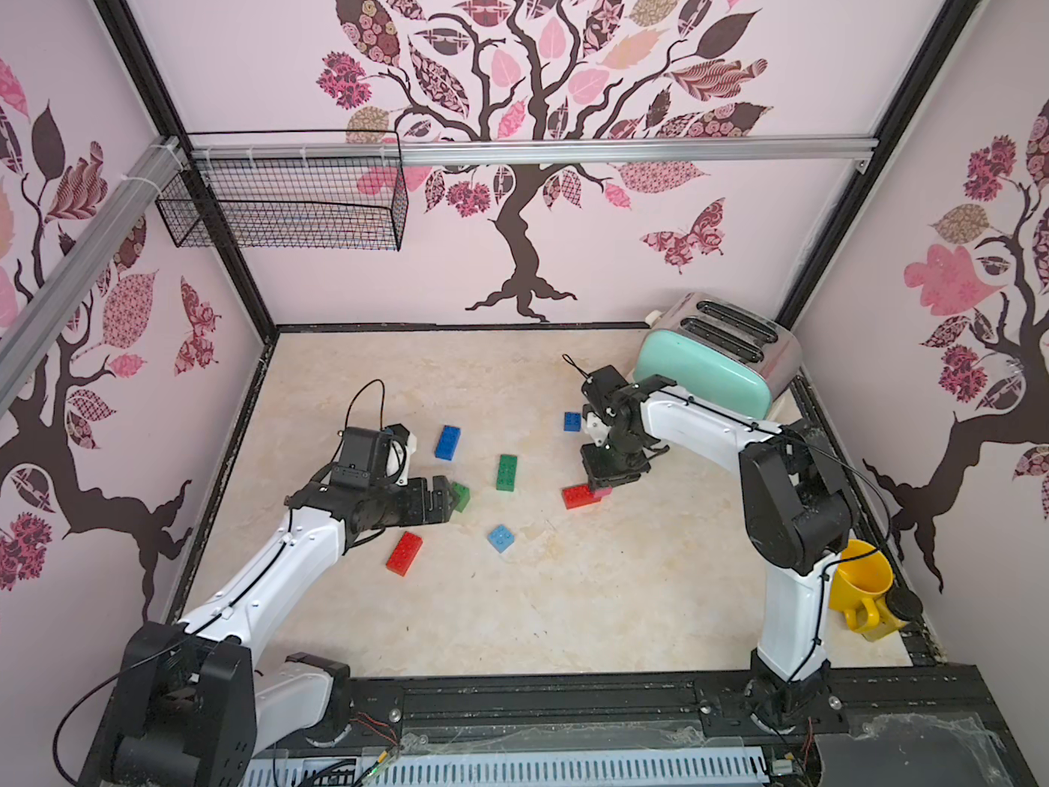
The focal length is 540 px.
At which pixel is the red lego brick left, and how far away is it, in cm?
(401, 559), 88.3 cm
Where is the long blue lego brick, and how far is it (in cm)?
(447, 448), 101.4 cm
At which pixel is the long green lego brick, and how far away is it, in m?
(506, 464), 1.000 m
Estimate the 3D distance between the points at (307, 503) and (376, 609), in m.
0.34
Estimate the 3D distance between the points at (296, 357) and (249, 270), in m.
0.21
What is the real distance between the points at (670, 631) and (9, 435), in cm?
90.6
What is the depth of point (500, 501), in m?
0.96
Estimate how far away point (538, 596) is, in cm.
86.4
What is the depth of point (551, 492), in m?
0.98
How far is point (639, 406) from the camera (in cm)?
70.8
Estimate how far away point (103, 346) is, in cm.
76.7
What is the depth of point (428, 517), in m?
0.76
